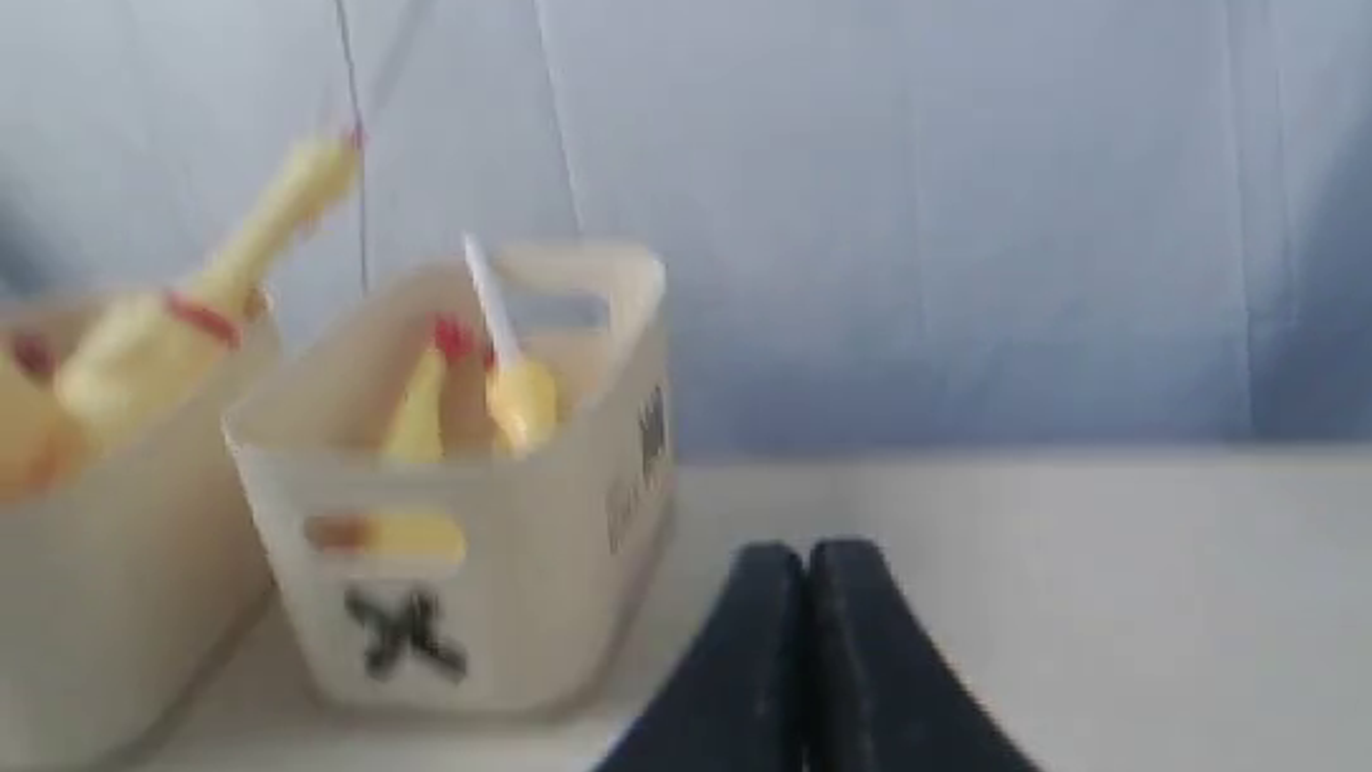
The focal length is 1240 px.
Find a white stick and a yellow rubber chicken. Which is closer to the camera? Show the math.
White stick: pixel (487, 287), depth ≈ 76.2 cm
Yellow rubber chicken: pixel (143, 358), depth ≈ 68.9 cm
Compare the depths: 68.9 < 76.2
Answer: yellow rubber chicken
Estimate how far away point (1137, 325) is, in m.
0.897
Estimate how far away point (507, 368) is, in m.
0.735
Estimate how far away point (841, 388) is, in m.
0.945
